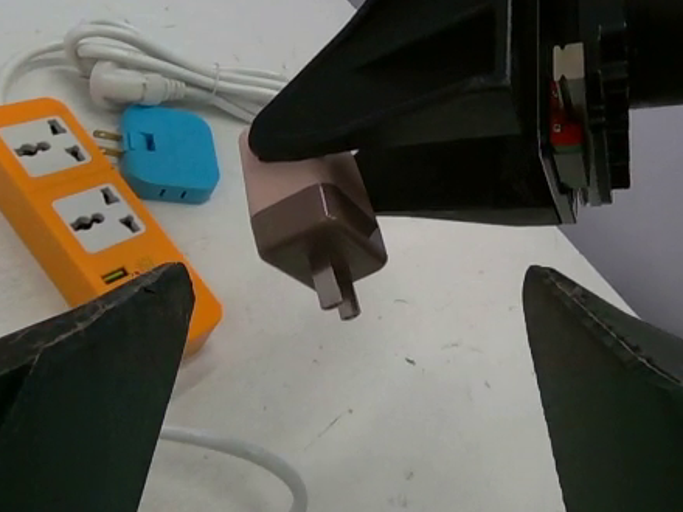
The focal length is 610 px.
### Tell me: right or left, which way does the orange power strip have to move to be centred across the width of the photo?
right

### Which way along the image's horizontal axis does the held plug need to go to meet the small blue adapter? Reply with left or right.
left

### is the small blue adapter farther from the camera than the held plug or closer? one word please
farther

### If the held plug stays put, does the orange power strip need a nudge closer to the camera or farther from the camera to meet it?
closer

